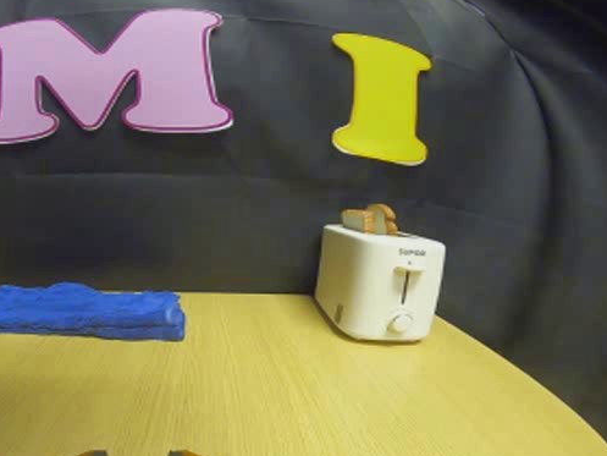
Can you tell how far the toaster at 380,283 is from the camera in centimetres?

47.7 cm

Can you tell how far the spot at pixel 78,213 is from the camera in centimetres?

55.5 cm

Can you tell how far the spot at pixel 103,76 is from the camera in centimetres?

52.2 cm

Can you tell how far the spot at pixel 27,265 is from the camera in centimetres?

54.4 cm

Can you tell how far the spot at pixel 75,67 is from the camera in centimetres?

50.6 cm

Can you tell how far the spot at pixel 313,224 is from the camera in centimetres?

65.9 cm

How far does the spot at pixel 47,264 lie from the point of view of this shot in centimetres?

55.6 cm

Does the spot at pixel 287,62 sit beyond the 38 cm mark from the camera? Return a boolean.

true

